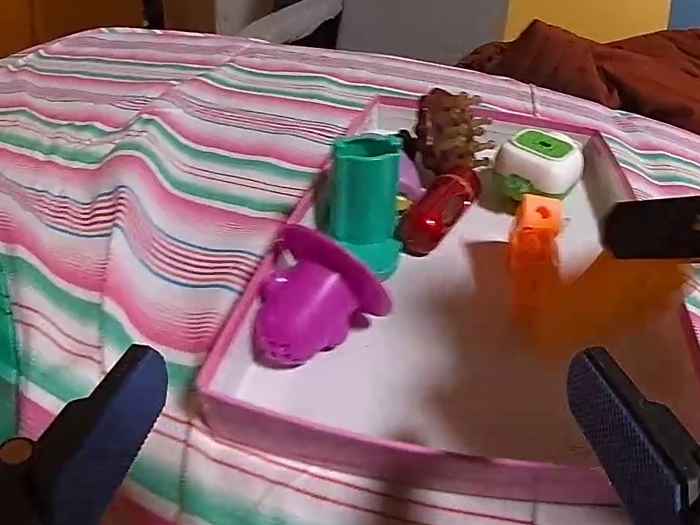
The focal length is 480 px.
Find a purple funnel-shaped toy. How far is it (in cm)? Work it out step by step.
Location: (311, 300)
Edge pixels: (303, 362), (343, 248)
Span in pixels = sqrt((343 - 303)**2 + (362 - 248)**2) = 121 px
Real span ~ 4.8 cm
Distance from the camera = focal length * real span / span in pixels = 480 * 4.8 / 121 = 19.0 cm
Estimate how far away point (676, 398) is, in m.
0.164
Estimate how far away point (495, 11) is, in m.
0.990
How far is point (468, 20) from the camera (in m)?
1.012
